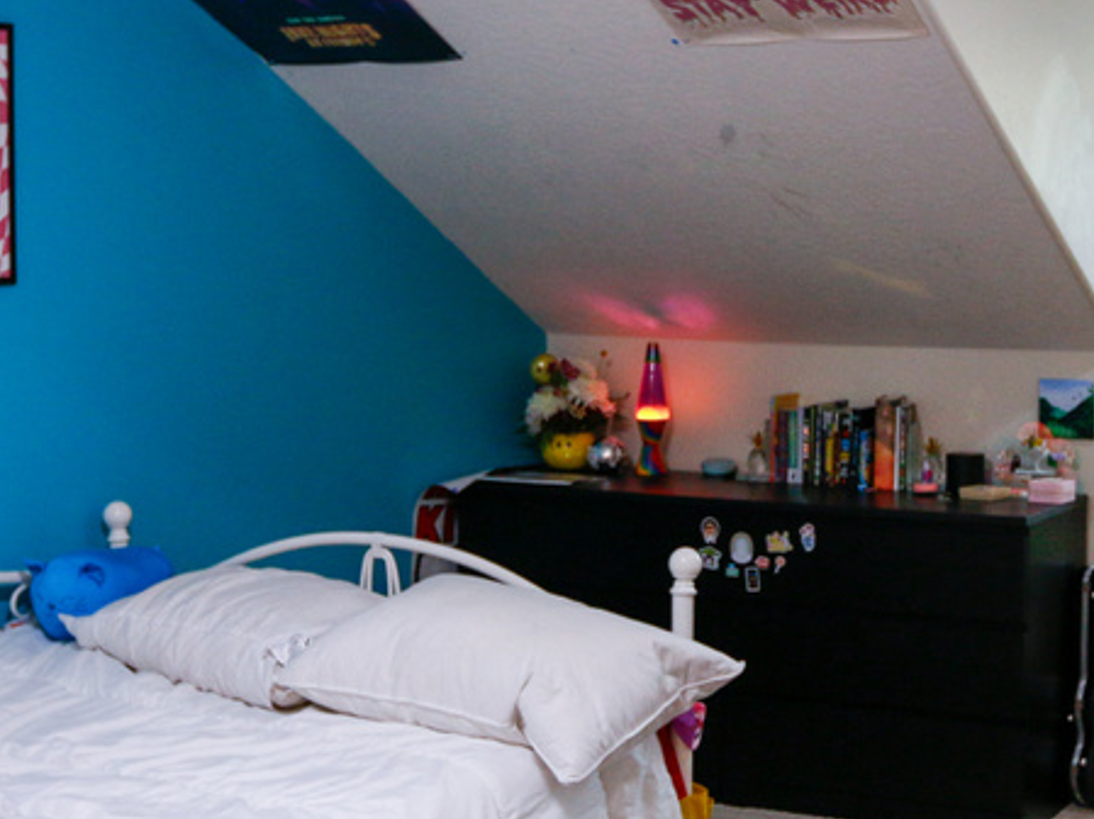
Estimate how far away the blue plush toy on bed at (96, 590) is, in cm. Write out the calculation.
Edge pixels: (39, 627), (158, 549)
True size: about 26.8 cm
Size in pixels = sqrt((158 - 39)^2 + (627 - 549)^2) = 142 px
Focal length: about 1970 px
Depth = focal length * true size / size in pixels = 1970 * 26.8 / 142 = 371.8 cm
